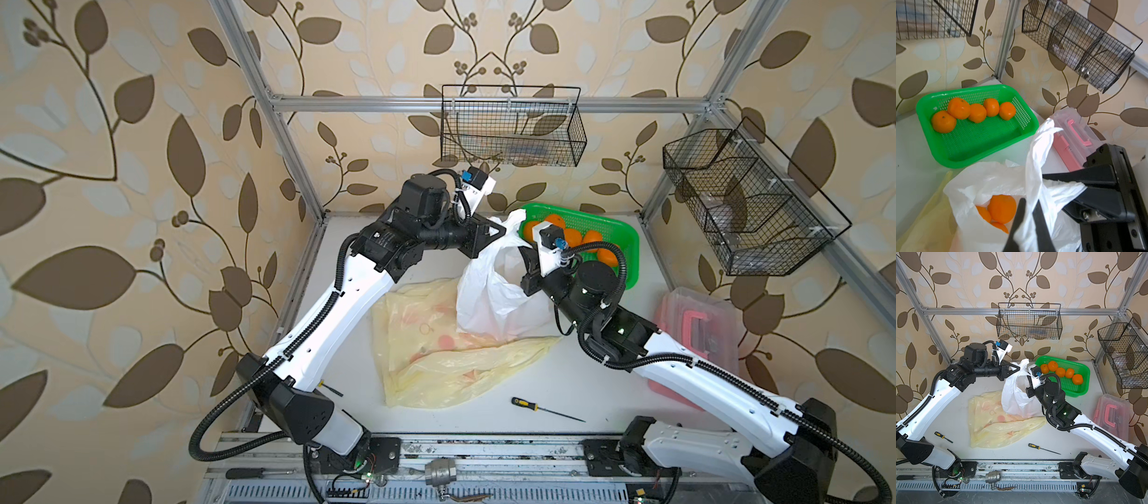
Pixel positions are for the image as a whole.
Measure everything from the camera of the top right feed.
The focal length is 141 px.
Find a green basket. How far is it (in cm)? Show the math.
Position in the image: (980, 139)
Endpoints: (926, 138), (1024, 101)
Size in the image = sqrt((1024 - 926)^2 + (138 - 101)^2) = 105 px
Actual size ≈ 37.3 cm
Depth = focal length * actual size / size in the image = 141 * 37.3 / 105 = 50.1 cm
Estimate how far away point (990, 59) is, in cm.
72.6
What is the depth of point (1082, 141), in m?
0.575
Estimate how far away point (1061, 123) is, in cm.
61.9
